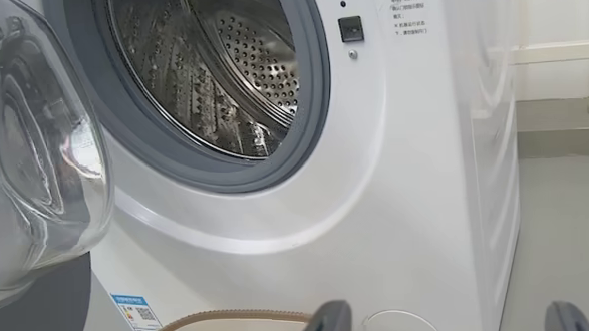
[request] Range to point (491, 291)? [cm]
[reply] About 57.8 centimeters.
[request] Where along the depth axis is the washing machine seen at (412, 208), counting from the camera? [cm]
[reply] About 50.4 centimeters.
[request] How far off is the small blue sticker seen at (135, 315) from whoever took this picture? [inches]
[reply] About 32.3 inches.
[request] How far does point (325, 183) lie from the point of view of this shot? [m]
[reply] About 0.560 meters.
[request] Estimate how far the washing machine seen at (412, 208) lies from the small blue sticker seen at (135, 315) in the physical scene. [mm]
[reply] About 512 millimeters.
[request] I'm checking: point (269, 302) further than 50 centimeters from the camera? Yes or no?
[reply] Yes.
